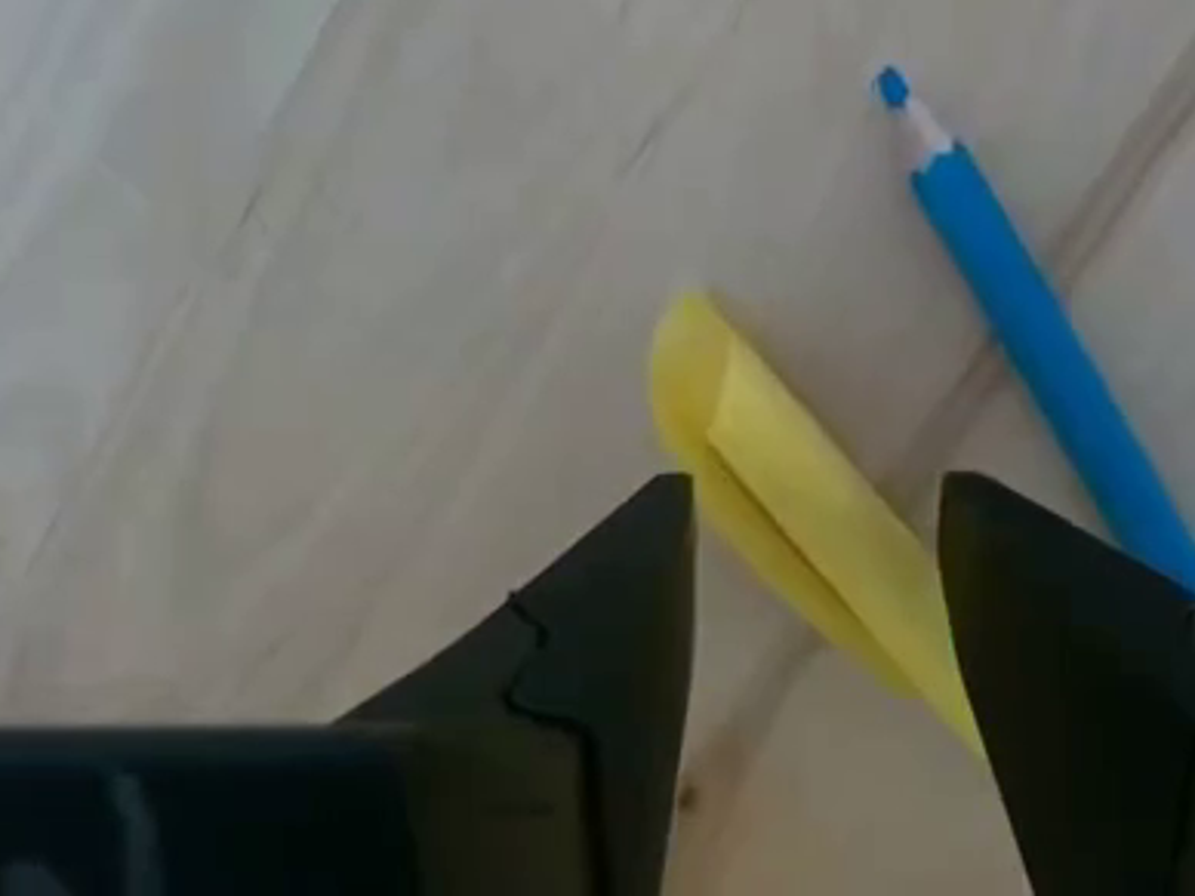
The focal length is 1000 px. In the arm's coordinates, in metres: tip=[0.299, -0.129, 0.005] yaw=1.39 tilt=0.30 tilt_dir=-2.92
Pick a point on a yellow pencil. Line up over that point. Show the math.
Yellow pencil: pixel (802, 537)
Going straight down, the gripper lands at: (829, 506)
Offset right in the picture ≈ -0.003 m
Offset up in the picture ≈ -0.004 m
Picture right, in the arm's axes = (cos(yaw), sin(yaw)) = (cos(1.39), sin(1.39)) = (0.180, 0.984)
Picture up, in the arm's axes = (-sin(yaw), cos(yaw)) = (-0.984, 0.180)
Move = offset right × picture right + offset up × picture up = -0.003 × (0.180, 0.984) + (-0.004) × (-0.984, 0.180) = (0.003, -0.004) m
New position = tip + move = (0.299, -0.129) + (0.003, -0.004) = (0.302, -0.133) m
Distance to move = √(0.003² + (-0.004)²) = 0.005 m
Lined up before moving (within 0.02 m)? 0.005 < 0.02, so yes
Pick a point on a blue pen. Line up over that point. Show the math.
Blue pen: pixel (1051, 343)
Going straight down, the gripper lands at: (829, 506)
Offset right in the picture ≈ 0.026 m
Offset up in the picture ≈ 0.020 m
Picture right, in the arm's axes = (cos(yaw), sin(yaw)) = (cos(1.39), sin(1.39)) = (0.180, 0.984)
Picture up, in the arm's axes = (-sin(yaw), cos(yaw)) = (-0.984, 0.180)
Move = offset right × picture right + offset up × picture up = 0.026 × (0.180, 0.984) + 0.020 × (-0.984, 0.180) = (-0.015, 0.029) m
New position = tip + move = (0.299, -0.129) + (-0.015, 0.029) = (0.284, -0.100) m
Distance to move = √((-0.015)² + 0.029²) = 0.033 m
Lined up before moving (within 0.02 m)? 0.033 ≥ 0.02, so no
